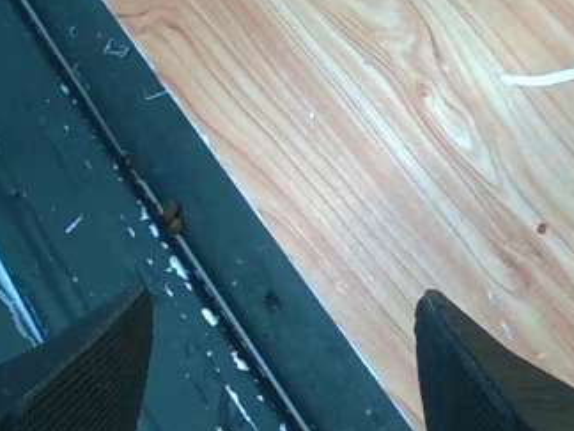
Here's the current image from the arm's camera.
The scene depth at the surface at (569, 101) is 25 centimeters.
Comparing the surface at (202, 334) and the surface at (82, 334), the smaller distance from the camera belongs to the surface at (82, 334).
The distance between the camera and the surface at (456, 171) comes out to 26 centimeters.
The surface at (114, 282) has a depth from the camera of 29 centimeters.
The actual distance between the surface at (523, 18) and the surface at (82, 334) is close to 20 centimeters.
In camera coordinates, the surface at (236, 302) has a depth of 28 centimeters.
Along the camera's viewing axis, the surface at (523, 18) is 26 centimeters out.
